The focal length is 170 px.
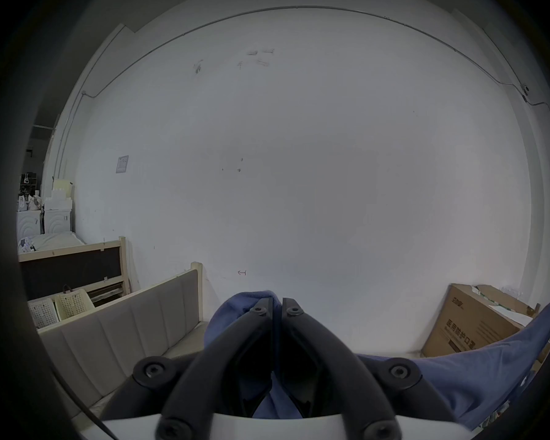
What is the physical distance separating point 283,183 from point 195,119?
0.774 m

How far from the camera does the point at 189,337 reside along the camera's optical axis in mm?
767

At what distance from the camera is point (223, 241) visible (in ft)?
3.075

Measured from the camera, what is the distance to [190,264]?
1.001 meters

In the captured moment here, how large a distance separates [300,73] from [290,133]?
456 mm

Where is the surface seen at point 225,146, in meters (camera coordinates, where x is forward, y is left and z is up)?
(0.924, 0.283, 0.425)

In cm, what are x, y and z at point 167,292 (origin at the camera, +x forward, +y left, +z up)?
(66.6, 50.5, -33.3)

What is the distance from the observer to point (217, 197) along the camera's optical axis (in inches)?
37.02

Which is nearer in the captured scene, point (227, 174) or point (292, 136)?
point (292, 136)

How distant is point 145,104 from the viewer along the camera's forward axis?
1.137 meters

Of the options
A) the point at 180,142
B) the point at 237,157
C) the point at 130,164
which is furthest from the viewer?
the point at 130,164

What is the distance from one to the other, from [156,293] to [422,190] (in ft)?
4.481

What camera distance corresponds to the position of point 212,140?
37.27 inches

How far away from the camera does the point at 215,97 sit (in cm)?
94.3

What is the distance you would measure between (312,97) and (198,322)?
4.955 feet

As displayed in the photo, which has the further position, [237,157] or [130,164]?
[130,164]

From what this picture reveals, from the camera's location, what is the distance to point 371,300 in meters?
0.757

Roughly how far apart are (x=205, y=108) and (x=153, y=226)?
90.9 centimetres

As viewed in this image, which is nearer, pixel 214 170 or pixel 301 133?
pixel 301 133

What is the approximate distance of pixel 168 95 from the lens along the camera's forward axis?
106.2 cm

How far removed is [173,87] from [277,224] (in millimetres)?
1495

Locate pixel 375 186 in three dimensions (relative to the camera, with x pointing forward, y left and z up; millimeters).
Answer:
(743, -488, 166)

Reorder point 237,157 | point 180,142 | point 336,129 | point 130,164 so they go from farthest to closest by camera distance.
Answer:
point 130,164 → point 180,142 → point 237,157 → point 336,129
